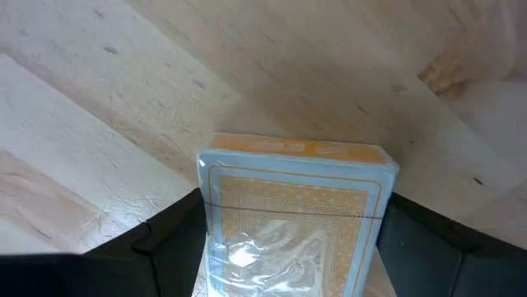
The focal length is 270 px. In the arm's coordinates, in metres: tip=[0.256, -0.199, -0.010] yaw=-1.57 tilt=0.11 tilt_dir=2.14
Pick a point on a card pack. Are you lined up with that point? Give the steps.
Card pack: pixel (292, 186)
Where the gripper would land: (290, 197)
Error right in the picture ≈ 0.001 m
Error up in the picture ≈ 0.014 m
Picture right, in the arm's axes = (cos(yaw), sin(yaw)) = (cos(-1.57), sin(-1.57)) = (0.001, -1.000)
Picture up, in the arm's axes = (-sin(yaw), cos(yaw)) = (1.000, 0.001)
Move = error right * picture right + error up * picture up = 0.001 * (0.001, -1.000) + 0.014 * (1.000, 0.001) = (0.014, -0.001) m
Target = tip + move = (0.256, -0.199) + (0.014, -0.001) = (0.270, -0.200) m
Distance to move = sqrt(0.014^2 + (-0.001)^2) = 0.014 m
Lined up (within 0.02 m)? 0.014 < 0.02, so yes
